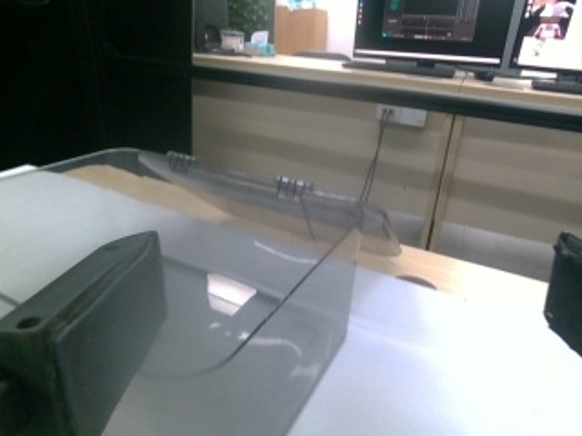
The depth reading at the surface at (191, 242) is 36cm.
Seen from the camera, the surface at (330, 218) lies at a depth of 28cm.
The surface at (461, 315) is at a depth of 31cm.
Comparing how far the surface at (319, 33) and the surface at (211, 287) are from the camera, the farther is the surface at (319, 33).
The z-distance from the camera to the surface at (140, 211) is 37cm.
